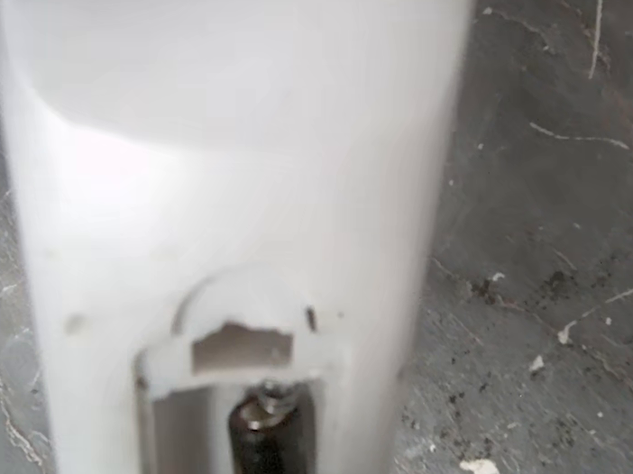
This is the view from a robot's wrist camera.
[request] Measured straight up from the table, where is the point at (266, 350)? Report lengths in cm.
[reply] About 13.1 cm
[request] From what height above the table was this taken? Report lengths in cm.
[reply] About 20.5 cm
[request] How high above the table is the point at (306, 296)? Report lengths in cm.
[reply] About 13.5 cm
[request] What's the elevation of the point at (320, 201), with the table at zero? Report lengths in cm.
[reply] About 14.0 cm
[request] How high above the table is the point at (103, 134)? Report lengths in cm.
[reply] About 14.8 cm
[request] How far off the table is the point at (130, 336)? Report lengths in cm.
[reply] About 13.9 cm
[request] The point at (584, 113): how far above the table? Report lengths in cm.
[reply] About 0.0 cm
